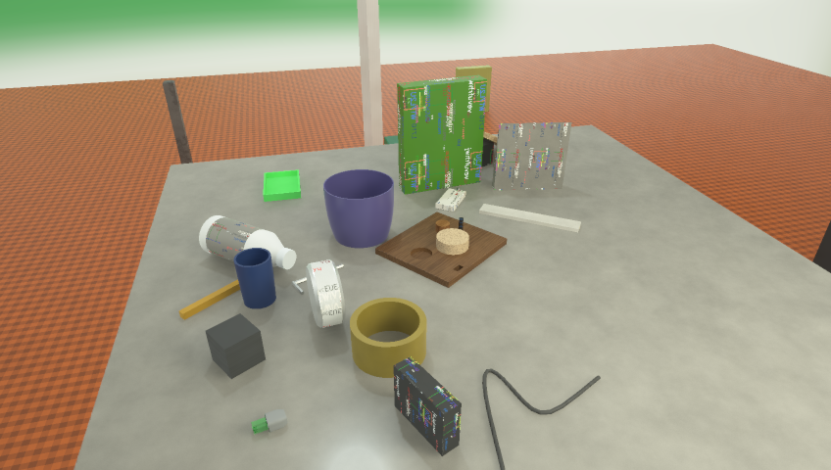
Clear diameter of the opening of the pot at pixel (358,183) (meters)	0.11
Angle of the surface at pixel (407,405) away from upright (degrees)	0
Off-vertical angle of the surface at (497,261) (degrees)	90
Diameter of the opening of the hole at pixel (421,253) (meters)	0.03
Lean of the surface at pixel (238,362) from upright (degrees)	0
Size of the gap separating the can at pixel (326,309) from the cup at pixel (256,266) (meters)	0.05
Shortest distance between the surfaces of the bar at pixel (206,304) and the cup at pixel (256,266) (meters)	0.02
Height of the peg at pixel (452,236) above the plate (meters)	0.02
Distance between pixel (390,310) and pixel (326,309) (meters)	0.08
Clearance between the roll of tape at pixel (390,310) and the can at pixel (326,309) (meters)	0.02
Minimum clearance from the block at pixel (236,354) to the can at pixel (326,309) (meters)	0.07
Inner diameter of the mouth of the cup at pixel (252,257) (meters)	0.04
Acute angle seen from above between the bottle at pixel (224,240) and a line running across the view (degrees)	29
